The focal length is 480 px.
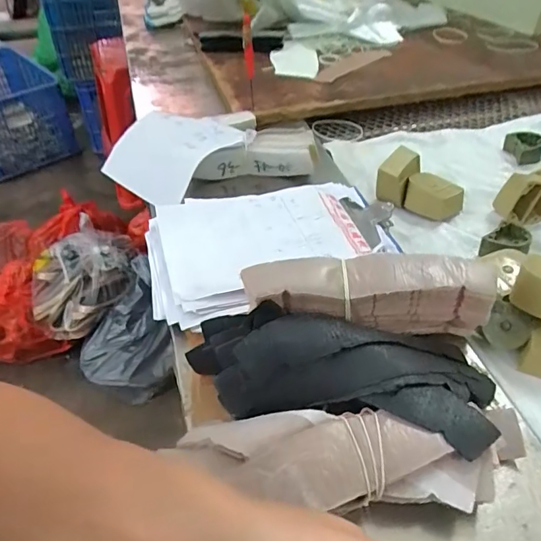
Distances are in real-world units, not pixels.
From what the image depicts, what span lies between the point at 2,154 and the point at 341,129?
1.74m

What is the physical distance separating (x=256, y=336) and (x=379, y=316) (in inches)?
3.87

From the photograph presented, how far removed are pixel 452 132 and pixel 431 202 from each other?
0.689 ft

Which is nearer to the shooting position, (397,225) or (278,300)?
(278,300)

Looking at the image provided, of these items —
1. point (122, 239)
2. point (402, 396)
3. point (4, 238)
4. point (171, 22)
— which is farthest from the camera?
point (4, 238)

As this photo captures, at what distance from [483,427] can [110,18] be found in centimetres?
201.4

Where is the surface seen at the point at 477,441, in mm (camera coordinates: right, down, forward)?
(129, 106, 297)

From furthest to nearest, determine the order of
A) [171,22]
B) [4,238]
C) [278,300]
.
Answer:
1. [4,238]
2. [171,22]
3. [278,300]

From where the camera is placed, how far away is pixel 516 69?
0.78m

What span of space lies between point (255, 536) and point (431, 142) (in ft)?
2.03

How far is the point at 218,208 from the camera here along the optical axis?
1.625ft

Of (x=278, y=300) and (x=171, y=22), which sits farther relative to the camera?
(x=171, y=22)

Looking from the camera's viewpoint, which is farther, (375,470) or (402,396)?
(402,396)

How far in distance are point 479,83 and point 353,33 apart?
23.8cm

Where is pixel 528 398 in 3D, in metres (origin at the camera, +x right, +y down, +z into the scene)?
(0.202, 0.100, 0.375)

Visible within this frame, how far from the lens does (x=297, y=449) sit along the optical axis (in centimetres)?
28.9

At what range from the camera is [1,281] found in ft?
4.25

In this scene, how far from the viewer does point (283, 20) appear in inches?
36.58

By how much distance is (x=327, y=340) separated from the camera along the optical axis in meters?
0.33

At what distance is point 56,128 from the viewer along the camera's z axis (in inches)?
80.53

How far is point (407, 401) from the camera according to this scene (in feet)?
1.02

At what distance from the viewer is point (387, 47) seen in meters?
0.85

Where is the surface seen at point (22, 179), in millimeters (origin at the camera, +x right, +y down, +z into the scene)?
(-1033, -380, 1989)
